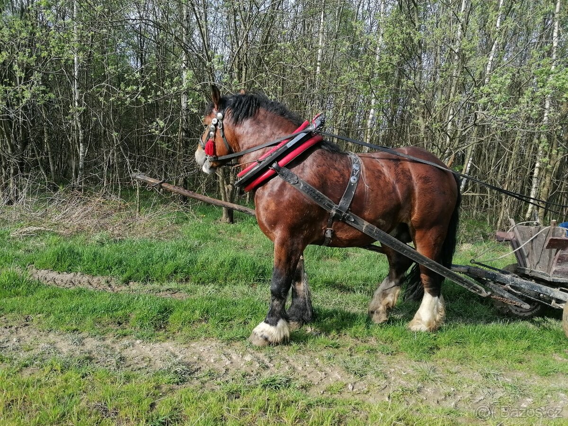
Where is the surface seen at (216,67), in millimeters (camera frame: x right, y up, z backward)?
(-1194, 2559, -6809)

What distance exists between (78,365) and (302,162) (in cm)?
227

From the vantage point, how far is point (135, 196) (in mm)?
10539

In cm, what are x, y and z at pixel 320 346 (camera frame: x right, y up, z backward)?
(32, -116, -338)

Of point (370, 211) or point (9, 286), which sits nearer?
point (370, 211)

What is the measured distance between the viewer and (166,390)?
255 cm

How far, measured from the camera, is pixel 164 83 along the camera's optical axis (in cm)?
714

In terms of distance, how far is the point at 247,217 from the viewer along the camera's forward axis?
9180 millimetres

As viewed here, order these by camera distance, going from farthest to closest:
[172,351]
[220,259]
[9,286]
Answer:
[220,259] → [9,286] → [172,351]

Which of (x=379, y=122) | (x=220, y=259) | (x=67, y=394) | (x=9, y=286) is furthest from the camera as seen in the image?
(x=379, y=122)

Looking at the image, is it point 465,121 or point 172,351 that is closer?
point 172,351

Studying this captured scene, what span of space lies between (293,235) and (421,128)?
21.5ft

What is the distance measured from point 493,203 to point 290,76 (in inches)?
264

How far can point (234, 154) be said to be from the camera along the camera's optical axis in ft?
11.2

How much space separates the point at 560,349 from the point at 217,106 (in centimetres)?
380

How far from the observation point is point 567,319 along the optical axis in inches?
139

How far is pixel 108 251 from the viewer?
5340 millimetres

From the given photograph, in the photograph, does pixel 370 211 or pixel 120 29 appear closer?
pixel 370 211

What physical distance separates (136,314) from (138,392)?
4.33 feet

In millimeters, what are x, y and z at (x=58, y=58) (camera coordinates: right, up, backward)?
(-4841, 3307, -8312)

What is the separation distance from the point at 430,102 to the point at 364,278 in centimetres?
630

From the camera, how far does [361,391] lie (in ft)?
8.97

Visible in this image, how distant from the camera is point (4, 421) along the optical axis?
2.12 meters
